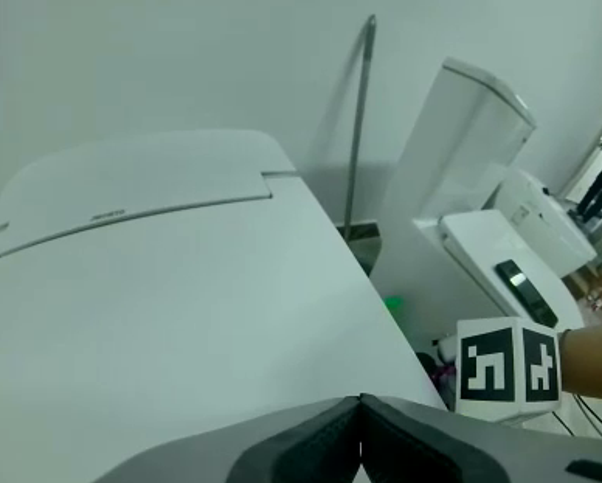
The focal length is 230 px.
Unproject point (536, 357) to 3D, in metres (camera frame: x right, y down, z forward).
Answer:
(0.152, 0.073, 0.093)

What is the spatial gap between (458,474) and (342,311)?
155 millimetres

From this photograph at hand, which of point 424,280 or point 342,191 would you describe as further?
point 342,191

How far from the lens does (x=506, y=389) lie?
93mm

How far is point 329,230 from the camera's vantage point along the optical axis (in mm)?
253

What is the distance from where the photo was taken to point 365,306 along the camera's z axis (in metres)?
0.192

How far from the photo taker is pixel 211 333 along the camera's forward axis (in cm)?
16.3

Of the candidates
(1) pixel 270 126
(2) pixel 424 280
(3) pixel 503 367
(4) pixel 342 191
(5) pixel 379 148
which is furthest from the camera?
(4) pixel 342 191

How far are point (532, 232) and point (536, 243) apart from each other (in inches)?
2.55

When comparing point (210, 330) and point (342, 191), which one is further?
point (342, 191)

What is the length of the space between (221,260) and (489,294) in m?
0.456

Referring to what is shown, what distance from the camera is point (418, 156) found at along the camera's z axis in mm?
466

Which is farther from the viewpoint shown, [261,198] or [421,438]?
[261,198]

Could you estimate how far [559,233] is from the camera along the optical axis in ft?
2.476

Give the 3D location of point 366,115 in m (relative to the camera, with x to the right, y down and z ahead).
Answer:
(0.180, -0.380, 0.656)

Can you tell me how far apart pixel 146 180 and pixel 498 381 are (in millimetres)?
379

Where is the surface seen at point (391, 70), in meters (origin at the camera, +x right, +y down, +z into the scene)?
(0.229, -0.497, 0.578)

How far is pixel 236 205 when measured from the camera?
0.258 meters

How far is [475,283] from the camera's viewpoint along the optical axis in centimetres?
37.6

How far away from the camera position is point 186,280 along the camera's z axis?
0.618 ft

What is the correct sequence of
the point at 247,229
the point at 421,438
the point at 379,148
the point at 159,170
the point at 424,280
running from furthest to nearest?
the point at 379,148
the point at 424,280
the point at 159,170
the point at 247,229
the point at 421,438

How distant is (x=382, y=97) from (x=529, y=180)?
1.024 metres

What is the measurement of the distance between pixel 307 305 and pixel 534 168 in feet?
6.151
